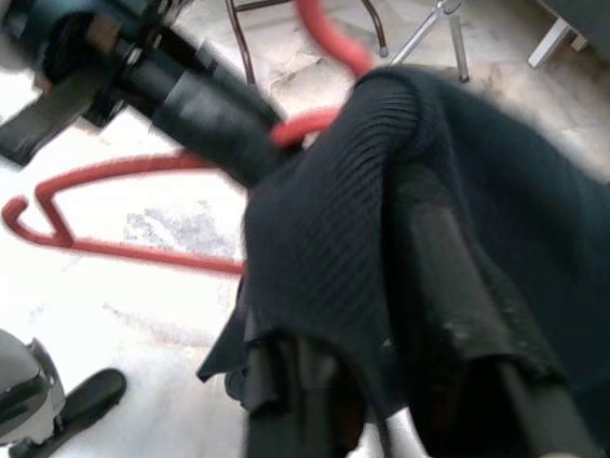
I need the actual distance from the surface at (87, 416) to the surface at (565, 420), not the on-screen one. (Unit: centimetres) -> 82.4 cm
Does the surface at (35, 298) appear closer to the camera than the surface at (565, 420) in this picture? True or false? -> False
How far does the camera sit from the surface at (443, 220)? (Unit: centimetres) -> 6.4 cm
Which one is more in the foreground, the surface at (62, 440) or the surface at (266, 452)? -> The surface at (266, 452)
